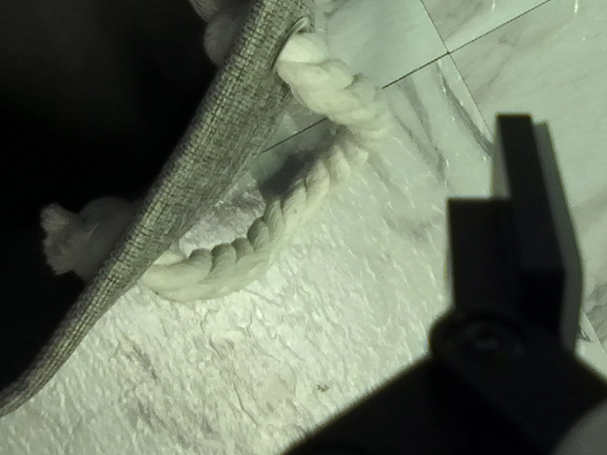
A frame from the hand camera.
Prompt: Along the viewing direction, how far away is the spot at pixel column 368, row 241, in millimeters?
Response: 389 mm

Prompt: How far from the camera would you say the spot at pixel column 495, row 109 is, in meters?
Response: 0.371 m

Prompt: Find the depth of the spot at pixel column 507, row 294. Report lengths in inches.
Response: 4.3 in

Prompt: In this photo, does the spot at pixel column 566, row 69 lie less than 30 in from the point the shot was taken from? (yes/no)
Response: yes

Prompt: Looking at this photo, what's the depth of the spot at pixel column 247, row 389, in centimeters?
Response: 41.1 cm

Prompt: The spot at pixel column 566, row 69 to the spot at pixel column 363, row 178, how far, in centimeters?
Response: 9.0 cm

